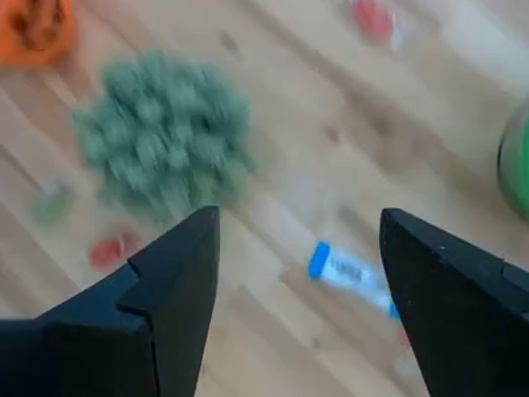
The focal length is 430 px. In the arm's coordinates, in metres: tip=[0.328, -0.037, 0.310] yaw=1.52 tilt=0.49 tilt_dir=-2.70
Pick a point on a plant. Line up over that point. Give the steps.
Plant: at (162, 132)
Going straight down, the gripper lands at: (361, 199)
Offset right in the image ≈ -0.137 m
Offset up in the image ≈ 0.051 m
Image right, in the arm's axes = (cos(yaw), sin(yaw)) = (cos(1.52), sin(1.52)) = (0.051, 0.999)
Image up, in the arm's axes = (-sin(yaw), cos(yaw)) = (-0.999, 0.051)
Move = offset right × image right + offset up × image up = -0.137 × (0.051, 0.999) + 0.051 × (-0.999, 0.051) = (-0.058, -0.134) m
Target = tip + move = (0.328, -0.037) + (-0.058, -0.134) = (0.270, -0.171) m
Length of the move = √((-0.058)² + (-0.134)²) = 0.146 m
Lined up before moving (within 0.02 m)? 0.146 ≥ 0.02, so no
